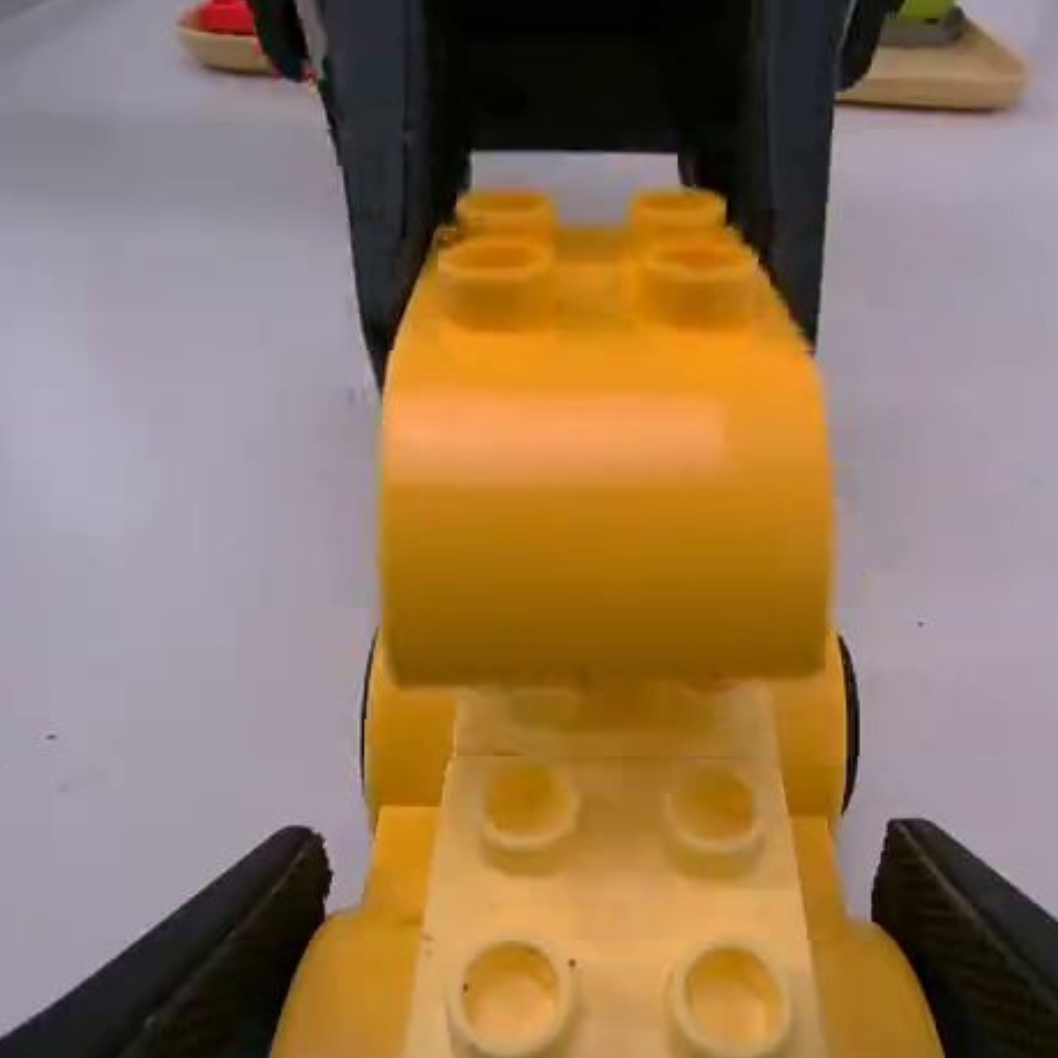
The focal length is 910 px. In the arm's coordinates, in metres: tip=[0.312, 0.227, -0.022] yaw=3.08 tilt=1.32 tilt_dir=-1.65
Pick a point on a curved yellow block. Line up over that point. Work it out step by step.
Curved yellow block: pixel (605, 515)
Spot straight below the gripper: (613, 876)
Error right in the image: about -0.004 m
Error up in the image: about -0.003 m
Image right, in the arm's axes = (cos(yaw), sin(yaw)) = (cos(3.08), sin(3.08)) = (-0.998, 0.062)
Image up, in the arm's axes = (-sin(yaw), cos(yaw)) = (-0.062, -0.998)
Move = error right * image right + error up * image up = -0.004 * (-0.998, 0.062) + (-0.003) * (-0.062, -0.998) = (0.004, 0.003) m
Goal = tip + move = (0.312, 0.227) + (0.004, 0.003) = (0.316, 0.230) m
Distance to move = sqrt(0.004^2 + 0.003^2) = 0.005 m
Lined up to begin with (within 0.02 m)? 0.005 < 0.02, so yes
